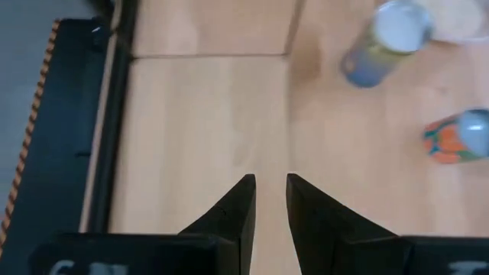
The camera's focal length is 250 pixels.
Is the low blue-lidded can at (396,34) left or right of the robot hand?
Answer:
Right
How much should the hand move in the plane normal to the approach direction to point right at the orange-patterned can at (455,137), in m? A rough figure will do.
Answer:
Right 0.24 m / down 0.04 m
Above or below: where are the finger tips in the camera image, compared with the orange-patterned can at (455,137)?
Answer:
Below
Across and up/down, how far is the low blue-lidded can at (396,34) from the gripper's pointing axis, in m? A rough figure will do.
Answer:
Right 0.16 m / up 0.07 m
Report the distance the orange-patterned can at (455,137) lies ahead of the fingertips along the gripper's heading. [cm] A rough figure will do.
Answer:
19 cm
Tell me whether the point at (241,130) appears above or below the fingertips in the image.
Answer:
Above
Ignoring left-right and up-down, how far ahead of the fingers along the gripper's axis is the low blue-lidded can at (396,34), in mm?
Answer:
208 mm
